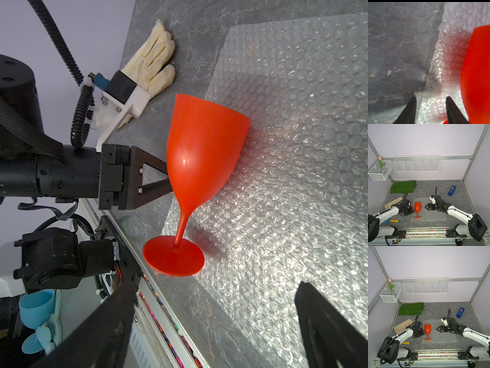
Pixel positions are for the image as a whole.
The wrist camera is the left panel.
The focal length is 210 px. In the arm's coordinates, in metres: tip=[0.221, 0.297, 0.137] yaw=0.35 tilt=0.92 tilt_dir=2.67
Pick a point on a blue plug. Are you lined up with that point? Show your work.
Blue plug: at (101, 79)
Going straight down, the gripper lands at: (305, 257)
Error right in the picture ≈ -0.173 m
Error up in the picture ≈ 0.175 m
Picture right, in the arm's axes = (cos(yaw), sin(yaw)) = (cos(0.35), sin(0.35)) = (0.939, 0.343)
Picture up, in the arm's axes = (-sin(yaw), cos(yaw)) = (-0.343, 0.939)
Move = error right × picture right + error up × picture up = -0.173 × (0.939, 0.343) + 0.175 × (-0.343, 0.939) = (-0.222, 0.105) m
Target = tip + move = (0.221, 0.297) + (-0.222, 0.105) = (-0.001, 0.402) m
Length of the move = √((-0.222)² + 0.105²) = 0.246 m
Lined up (within 0.02 m)? 0.246 ≥ 0.02, so no
